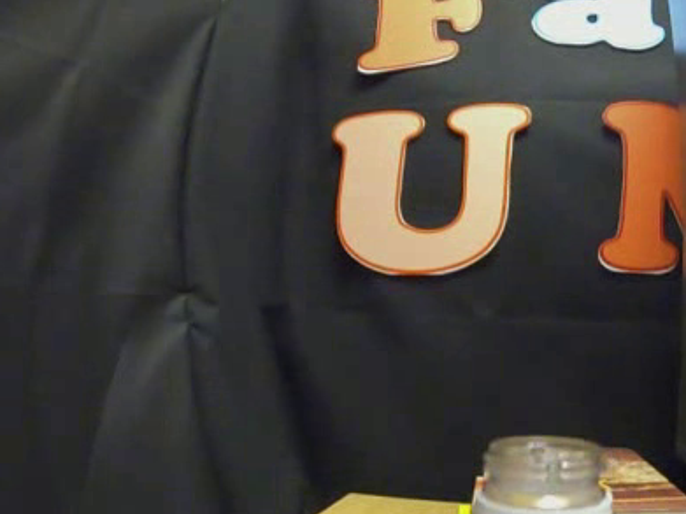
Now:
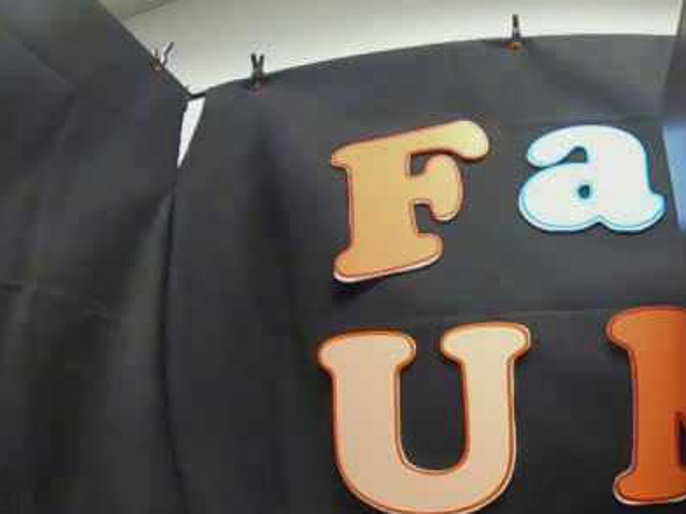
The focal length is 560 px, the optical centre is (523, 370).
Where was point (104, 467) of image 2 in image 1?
[115, 225]
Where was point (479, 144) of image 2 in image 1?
out of view
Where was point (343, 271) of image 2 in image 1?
[365, 65]
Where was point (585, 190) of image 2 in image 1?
[592, 18]
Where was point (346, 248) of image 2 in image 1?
[371, 49]
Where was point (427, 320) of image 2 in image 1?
[438, 102]
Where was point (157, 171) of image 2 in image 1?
[204, 0]
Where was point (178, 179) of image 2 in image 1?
[221, 8]
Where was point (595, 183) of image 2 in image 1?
[602, 13]
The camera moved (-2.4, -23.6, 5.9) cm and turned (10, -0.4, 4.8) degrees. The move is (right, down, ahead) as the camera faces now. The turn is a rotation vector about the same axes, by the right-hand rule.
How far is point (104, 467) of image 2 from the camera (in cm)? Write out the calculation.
Match in image 1: (115, 225)
Lens distortion: too large to triangulate
Depth ~ 62.9 cm
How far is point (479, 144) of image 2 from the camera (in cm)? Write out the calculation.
Match in image 1: out of view, so can't triangulate
Depth ~ 85.1 cm
